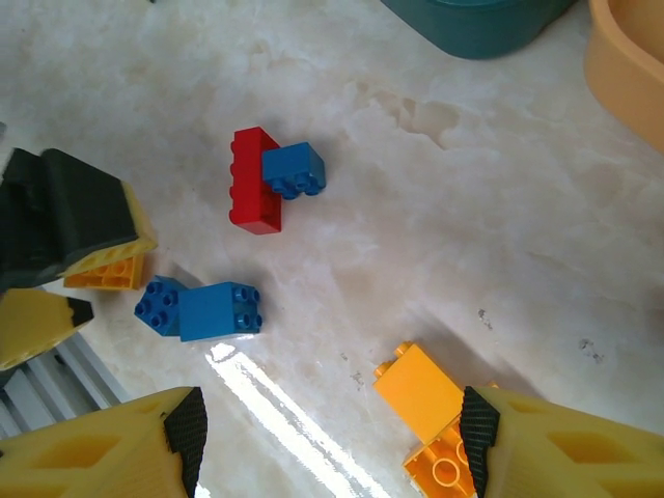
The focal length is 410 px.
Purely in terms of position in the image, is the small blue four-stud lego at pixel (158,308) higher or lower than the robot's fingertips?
higher
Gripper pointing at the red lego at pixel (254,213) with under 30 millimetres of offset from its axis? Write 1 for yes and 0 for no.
0
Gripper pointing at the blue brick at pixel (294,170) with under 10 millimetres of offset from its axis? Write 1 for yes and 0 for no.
0
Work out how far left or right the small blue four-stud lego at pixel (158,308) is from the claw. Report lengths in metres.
0.117 metres left
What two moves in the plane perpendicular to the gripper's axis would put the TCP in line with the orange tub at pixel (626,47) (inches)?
4.9 inches right; 3.0 inches up
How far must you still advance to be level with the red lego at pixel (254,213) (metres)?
approx. 0.168 metres
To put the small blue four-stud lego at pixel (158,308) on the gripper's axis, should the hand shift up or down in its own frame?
down
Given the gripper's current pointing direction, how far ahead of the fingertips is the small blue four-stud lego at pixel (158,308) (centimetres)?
approx. 16.2 centimetres
